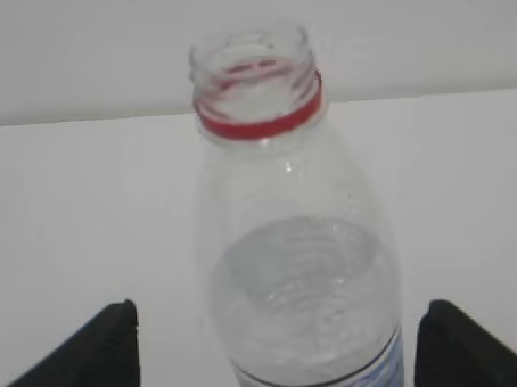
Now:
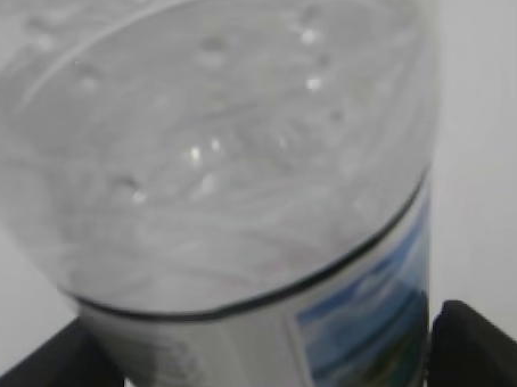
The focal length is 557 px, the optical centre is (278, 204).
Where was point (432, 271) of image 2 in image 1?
[403, 349]
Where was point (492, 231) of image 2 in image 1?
hidden
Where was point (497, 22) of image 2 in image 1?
[458, 155]
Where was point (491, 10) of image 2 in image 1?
[455, 144]
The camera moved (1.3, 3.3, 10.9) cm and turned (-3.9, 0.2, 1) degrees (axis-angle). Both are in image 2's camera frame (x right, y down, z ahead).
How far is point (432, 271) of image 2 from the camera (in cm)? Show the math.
Same point in image 1: (403, 349)
Lens distortion: small
With the camera's turn undone = (403, 349) rotated by (3.9, -0.2, -1) degrees = (401, 307)
Shift in y = 307 − 271 = 36 px
Pixels from centre = 307 − 204 = 103 px
Depth = (focal length × move down − pixels from centre × move ahead) ÷ shift = (557 × 3.3 − 103 × 10.9) ÷ 36 = (1838.1 − 1122.7) ÷ 36 = 715.4 ÷ 36 = 19.9 cm
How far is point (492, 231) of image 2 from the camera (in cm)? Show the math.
Same point in image 1: hidden, so can't triangulate
Estimated depth ≈ 21.6 cm
